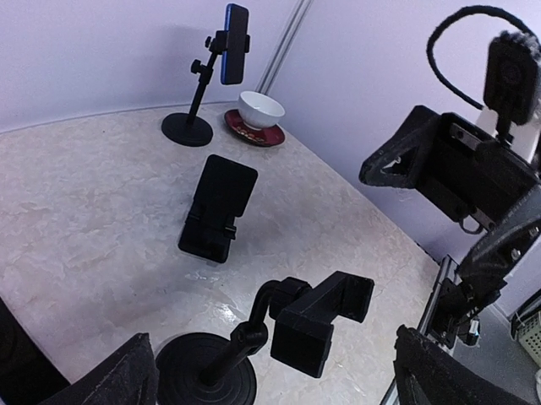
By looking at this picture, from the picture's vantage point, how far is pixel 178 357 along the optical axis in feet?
0.90

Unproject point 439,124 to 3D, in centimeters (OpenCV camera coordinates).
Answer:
(12.2, -5.7, 18.8)

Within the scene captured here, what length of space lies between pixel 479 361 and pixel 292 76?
886mm

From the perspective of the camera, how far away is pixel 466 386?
53 mm

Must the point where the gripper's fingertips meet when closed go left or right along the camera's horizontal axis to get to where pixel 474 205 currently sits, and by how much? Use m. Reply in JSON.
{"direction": "right", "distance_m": 0.142}

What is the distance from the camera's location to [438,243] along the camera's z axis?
70.9cm

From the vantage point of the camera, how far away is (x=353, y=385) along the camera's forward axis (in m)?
0.33

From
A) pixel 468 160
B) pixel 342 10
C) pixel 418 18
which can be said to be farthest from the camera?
pixel 342 10

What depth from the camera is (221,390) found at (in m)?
0.26

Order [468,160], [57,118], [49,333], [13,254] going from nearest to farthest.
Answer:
1. [468,160]
2. [49,333]
3. [13,254]
4. [57,118]

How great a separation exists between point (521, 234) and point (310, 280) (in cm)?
35.0

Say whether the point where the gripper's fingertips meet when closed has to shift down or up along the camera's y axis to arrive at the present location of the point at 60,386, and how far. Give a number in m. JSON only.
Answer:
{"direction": "down", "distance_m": 0.122}

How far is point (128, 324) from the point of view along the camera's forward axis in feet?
0.93

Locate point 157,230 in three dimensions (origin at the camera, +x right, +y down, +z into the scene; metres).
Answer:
(-0.158, 0.039, 0.394)

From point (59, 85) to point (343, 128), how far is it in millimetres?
700

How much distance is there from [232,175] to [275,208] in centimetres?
18.1

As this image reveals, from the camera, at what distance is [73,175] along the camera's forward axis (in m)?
0.39

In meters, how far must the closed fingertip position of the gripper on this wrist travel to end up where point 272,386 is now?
0.26

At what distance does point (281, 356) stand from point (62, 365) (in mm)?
256

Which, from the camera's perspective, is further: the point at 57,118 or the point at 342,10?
the point at 342,10

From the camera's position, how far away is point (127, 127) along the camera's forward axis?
53.4cm

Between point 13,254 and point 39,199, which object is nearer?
point 13,254

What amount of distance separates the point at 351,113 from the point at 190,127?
43.1cm

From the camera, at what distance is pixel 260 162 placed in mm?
639

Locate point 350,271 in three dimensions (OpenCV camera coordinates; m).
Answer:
(0.137, 0.119, 0.497)

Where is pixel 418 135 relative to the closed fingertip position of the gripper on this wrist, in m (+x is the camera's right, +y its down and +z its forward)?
(0.097, -0.096, 0.085)
